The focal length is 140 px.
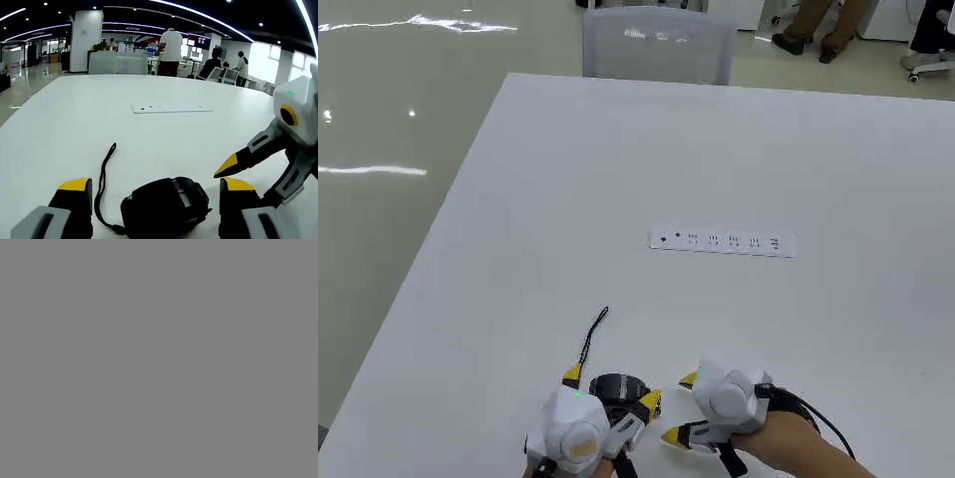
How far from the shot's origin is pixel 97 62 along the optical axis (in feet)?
2.82

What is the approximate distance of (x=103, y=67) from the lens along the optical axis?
0.89 meters

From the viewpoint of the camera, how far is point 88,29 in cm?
374.1

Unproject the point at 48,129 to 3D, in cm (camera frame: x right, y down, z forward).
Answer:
(-27.1, 2.7, 25.7)

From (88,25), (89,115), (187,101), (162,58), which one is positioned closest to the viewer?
(89,115)

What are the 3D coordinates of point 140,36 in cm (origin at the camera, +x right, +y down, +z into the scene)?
(-84.3, -372.5, 534.0)

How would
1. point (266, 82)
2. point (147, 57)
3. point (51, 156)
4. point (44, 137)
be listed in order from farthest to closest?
point (266, 82)
point (147, 57)
point (44, 137)
point (51, 156)

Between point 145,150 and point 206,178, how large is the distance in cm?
12.6

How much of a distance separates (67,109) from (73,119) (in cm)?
7.5

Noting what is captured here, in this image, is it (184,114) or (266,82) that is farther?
(266,82)

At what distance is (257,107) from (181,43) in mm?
2334

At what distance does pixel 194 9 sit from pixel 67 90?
4.49 meters

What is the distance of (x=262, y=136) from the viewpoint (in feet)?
0.51

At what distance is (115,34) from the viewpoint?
201.32 inches

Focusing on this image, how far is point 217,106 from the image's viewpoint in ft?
1.85

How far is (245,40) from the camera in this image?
15.849ft

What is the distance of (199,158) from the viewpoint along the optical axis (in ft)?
0.85

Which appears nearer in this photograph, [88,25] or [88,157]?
[88,157]

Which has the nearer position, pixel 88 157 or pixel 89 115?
pixel 88 157

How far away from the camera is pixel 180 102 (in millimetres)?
533

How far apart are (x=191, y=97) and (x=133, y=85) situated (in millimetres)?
297

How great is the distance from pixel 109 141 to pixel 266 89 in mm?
5781

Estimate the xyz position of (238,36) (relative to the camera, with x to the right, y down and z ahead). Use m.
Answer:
(3.700, -3.853, 4.816)
